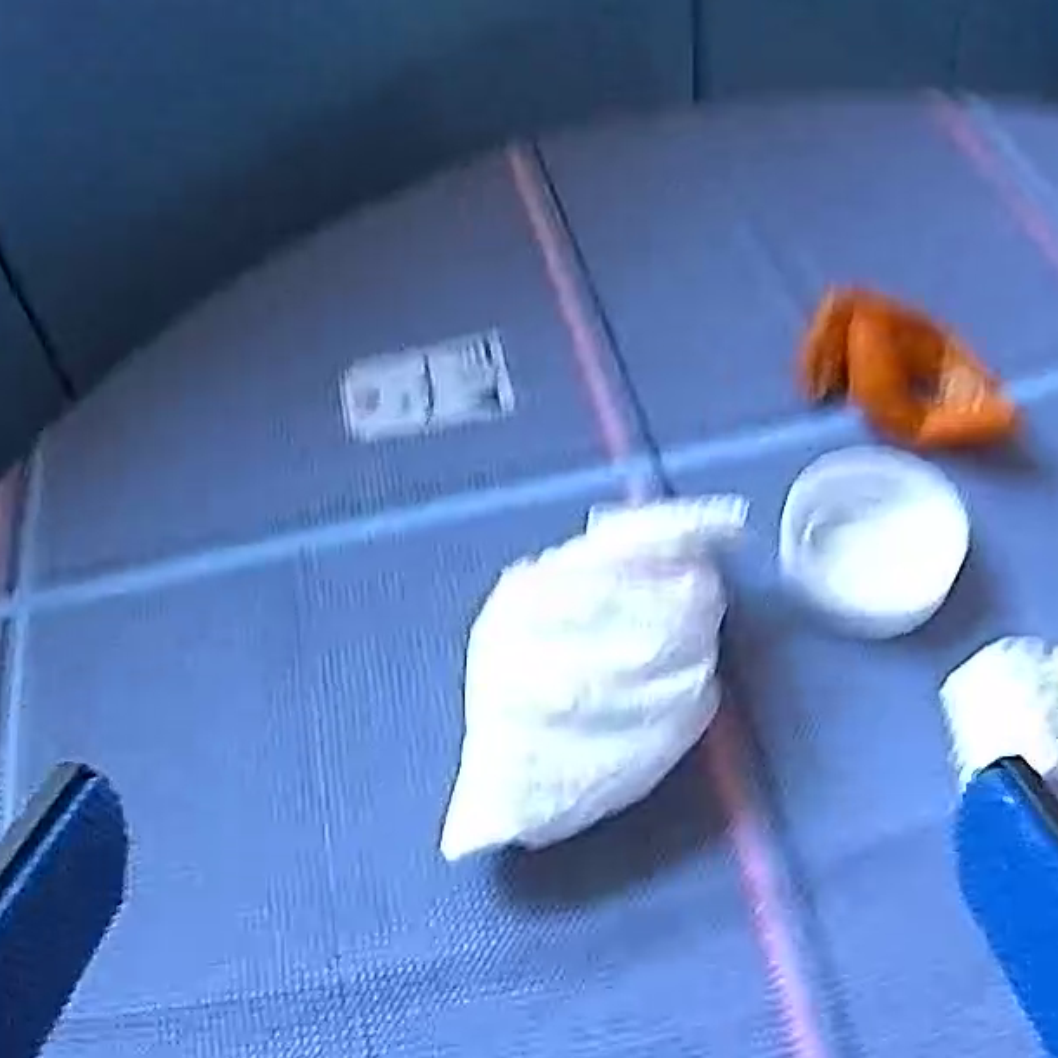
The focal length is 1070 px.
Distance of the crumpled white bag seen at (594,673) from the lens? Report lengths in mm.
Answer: Around 187 mm.
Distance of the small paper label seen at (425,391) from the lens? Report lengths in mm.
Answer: Around 271 mm.
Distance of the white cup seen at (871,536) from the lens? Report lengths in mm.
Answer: Around 225 mm.
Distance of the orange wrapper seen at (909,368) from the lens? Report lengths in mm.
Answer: Around 244 mm.
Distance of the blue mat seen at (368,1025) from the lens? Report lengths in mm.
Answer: Around 173 mm.
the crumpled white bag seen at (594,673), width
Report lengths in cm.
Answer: Probably around 4.6 cm.
